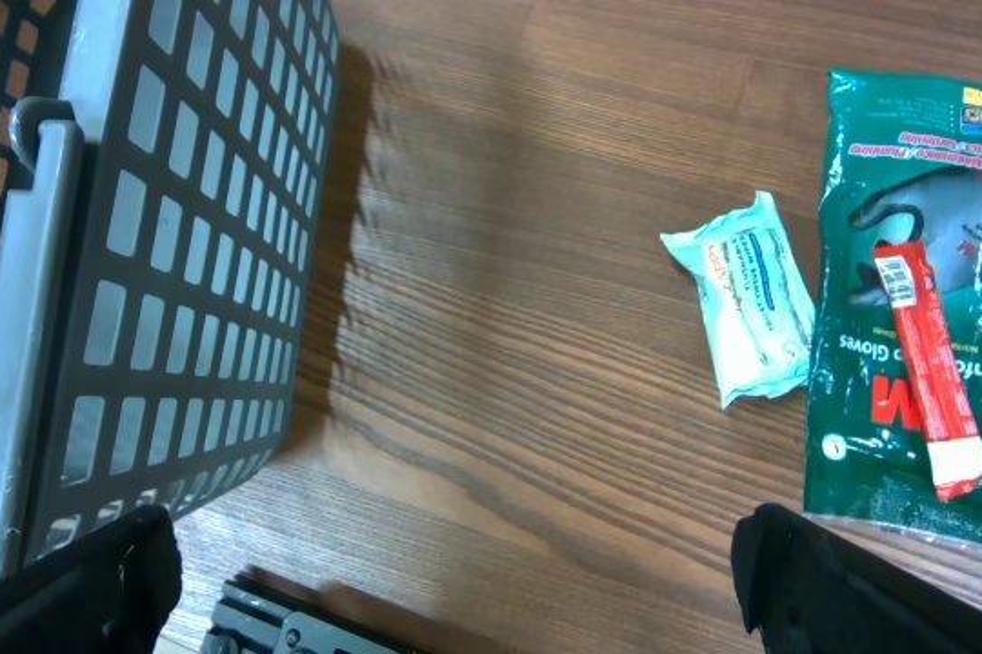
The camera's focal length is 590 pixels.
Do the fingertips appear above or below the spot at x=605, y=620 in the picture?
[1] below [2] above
2
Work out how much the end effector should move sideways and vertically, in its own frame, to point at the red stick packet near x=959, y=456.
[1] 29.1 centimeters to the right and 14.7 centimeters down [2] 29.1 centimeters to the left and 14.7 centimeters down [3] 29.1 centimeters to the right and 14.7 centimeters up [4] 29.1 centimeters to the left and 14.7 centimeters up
1
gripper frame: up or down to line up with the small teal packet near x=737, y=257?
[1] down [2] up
1
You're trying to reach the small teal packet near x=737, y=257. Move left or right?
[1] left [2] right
2
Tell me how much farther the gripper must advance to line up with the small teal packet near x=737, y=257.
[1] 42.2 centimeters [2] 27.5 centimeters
2
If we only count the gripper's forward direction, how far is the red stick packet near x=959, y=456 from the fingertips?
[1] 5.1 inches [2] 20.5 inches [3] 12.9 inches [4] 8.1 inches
4
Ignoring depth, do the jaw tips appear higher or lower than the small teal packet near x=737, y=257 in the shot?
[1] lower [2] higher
1
